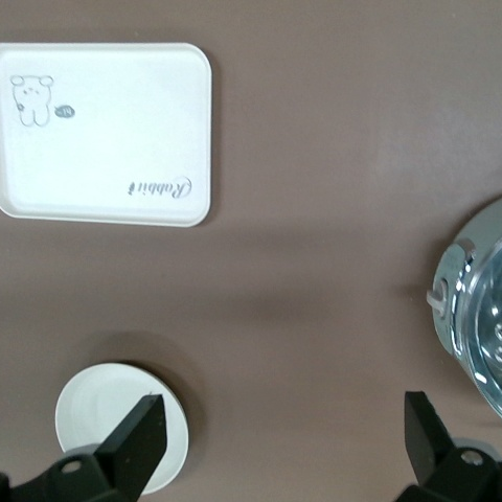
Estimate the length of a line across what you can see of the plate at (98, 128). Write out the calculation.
Actual size ≈ 22.4 cm
Opposite edges: (96, 44), (96, 221)
Size in the image = 221 - 44 = 177 px
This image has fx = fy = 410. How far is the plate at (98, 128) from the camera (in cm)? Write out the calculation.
Distance = focal length · actual size / size in the image = 410 · 22.4 / 177 = 51.9 cm
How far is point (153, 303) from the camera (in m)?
0.550
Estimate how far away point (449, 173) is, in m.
0.474
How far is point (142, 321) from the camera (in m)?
0.556
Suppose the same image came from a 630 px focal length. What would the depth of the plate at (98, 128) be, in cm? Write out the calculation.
Distance = focal length · actual size / size in the image = 630 · 22.4 / 177 = 79.7 cm
